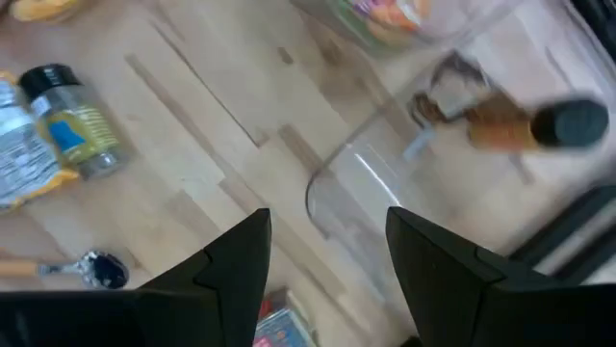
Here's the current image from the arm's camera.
Depth estimate for the brown spice bottle @ (525,125), please. Give it in mm.
Answer:
259
Depth estimate for pixel (596,88), please. Give it in mm.
Answer:
347
Depth estimate for pixel (340,278), please. Give it in mm.
Answer:
349
Depth estimate for pixel (353,151), please. Give it in mm.
Answer:
336
Depth estimate for pixel (119,40), please. Give it in mm.
Answer:
309
Depth estimate for pixel (397,214), please. Give it in mm.
Answer:
109
How far is pixel (543,107) from where the picture was taken? Give it in mm.
Answer:
246
